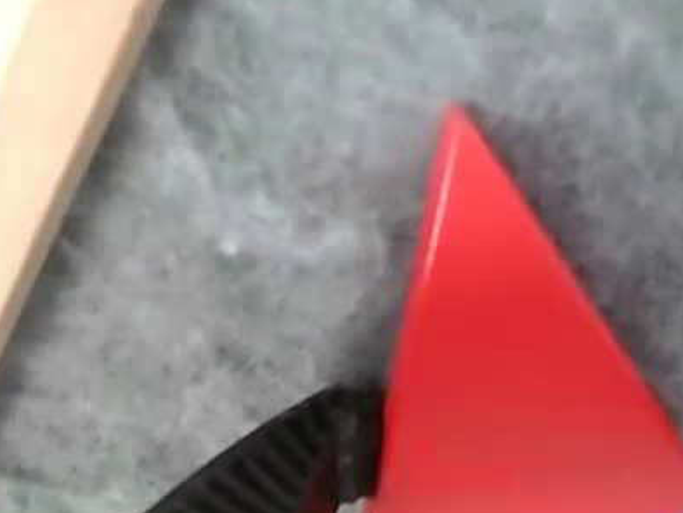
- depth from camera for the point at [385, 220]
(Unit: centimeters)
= 9.9
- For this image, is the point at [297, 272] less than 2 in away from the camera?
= no
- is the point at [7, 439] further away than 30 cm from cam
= no
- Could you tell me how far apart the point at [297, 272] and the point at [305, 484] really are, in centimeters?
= 2.7
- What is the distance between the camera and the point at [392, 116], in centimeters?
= 9.4
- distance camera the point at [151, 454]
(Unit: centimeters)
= 12.3
